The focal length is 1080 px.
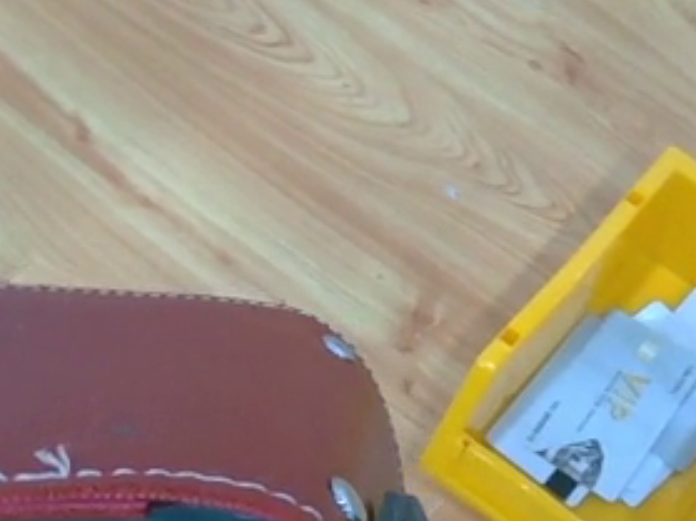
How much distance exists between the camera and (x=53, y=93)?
0.604m

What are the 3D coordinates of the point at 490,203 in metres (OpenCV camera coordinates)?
(0.075, -0.029, 0.567)

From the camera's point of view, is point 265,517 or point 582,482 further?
point 582,482

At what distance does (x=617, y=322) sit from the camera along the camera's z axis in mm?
524

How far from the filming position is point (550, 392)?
20.03 inches

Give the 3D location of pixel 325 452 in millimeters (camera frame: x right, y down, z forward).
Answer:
(-2, 22, 119)

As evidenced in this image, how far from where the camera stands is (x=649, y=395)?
1.659 feet

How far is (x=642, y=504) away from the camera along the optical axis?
0.486m

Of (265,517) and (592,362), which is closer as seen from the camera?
(265,517)

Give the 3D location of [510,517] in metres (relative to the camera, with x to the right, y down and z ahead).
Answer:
(0.071, 0.112, 0.456)

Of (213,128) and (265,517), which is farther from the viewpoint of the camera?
(213,128)

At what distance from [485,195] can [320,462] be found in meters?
0.462

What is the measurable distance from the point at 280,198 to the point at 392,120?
3.00 inches

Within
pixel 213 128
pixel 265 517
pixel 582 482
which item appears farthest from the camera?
pixel 213 128

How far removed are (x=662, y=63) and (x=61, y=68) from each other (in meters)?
0.332

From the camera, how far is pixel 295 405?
0.126 meters

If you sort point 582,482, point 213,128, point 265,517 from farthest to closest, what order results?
point 213,128 → point 582,482 → point 265,517

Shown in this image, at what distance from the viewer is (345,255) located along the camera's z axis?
0.554 meters

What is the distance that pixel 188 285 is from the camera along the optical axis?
21.60 inches

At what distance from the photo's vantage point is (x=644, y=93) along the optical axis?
1.958ft

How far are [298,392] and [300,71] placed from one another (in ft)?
1.619

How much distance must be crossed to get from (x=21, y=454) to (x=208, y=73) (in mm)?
520

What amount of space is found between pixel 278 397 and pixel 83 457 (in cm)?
2.8
